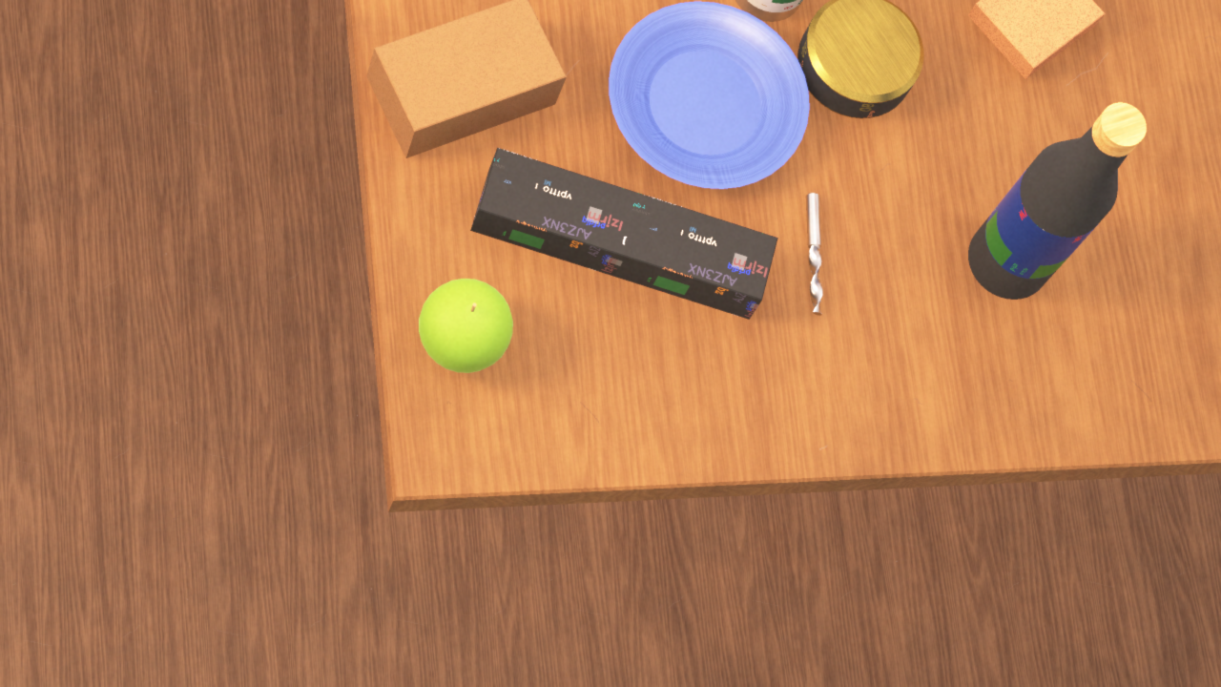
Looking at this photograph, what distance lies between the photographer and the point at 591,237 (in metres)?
2.008

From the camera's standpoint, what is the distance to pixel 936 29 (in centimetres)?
215.9

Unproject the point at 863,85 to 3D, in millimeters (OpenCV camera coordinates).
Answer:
(177, -180, 2091)

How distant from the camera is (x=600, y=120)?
208.1cm

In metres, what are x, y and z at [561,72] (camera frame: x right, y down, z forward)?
(-0.033, -0.184, 2.037)

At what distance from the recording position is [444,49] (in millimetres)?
2025

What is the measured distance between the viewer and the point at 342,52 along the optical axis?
3.066m

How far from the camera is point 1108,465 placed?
2.066m

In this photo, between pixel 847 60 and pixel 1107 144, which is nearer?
pixel 1107 144

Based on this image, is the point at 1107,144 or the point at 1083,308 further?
the point at 1083,308

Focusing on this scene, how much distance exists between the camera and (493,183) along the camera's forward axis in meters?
2.007

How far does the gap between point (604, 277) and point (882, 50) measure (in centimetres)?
26.1

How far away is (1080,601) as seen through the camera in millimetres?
3013

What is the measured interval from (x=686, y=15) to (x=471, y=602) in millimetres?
939

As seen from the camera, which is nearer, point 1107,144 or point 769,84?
point 1107,144

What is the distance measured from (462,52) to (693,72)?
0.577ft

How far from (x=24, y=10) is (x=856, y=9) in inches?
46.70
